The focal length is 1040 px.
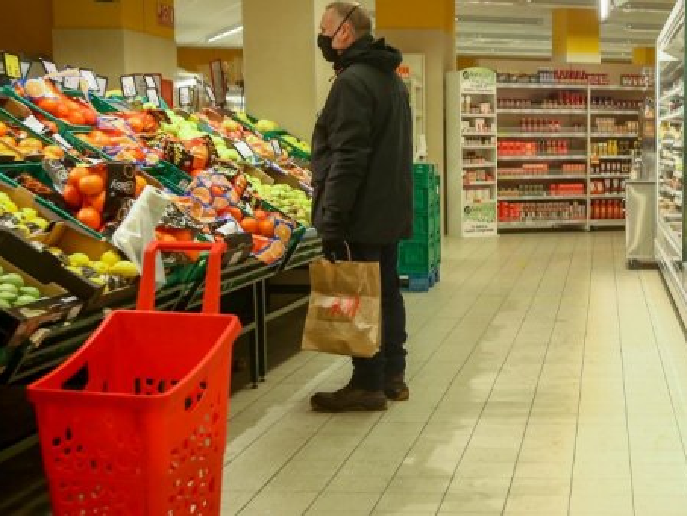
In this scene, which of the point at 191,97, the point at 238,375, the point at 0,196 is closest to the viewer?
the point at 0,196

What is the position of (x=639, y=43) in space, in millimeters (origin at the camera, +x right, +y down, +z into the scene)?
(7622, -5531, 26827)

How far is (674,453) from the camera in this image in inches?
159

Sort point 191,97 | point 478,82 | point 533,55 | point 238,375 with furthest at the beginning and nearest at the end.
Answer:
1. point 533,55
2. point 478,82
3. point 191,97
4. point 238,375

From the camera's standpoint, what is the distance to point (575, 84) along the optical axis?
49.4 ft

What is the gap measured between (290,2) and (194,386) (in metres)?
5.87

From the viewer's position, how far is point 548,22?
73.1ft

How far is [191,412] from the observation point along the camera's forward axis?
2313 millimetres

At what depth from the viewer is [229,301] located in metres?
6.22

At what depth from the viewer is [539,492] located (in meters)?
3.64

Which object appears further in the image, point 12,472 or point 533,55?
point 533,55

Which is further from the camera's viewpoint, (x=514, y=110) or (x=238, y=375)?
(x=514, y=110)

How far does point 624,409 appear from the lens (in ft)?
15.6

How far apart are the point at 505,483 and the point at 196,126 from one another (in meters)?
3.77

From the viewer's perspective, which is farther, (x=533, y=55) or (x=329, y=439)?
(x=533, y=55)

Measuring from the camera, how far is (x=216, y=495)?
243cm

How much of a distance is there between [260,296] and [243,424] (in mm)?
1016

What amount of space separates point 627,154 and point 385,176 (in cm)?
1155

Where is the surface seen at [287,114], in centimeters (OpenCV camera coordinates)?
(-43, -110, 800)

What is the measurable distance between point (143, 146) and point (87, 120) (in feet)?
1.09

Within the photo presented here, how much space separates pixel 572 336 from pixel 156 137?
2.86 m

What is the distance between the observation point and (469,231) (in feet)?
46.8

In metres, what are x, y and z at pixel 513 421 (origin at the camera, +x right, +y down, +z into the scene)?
(0.75, 0.72, 4.59)
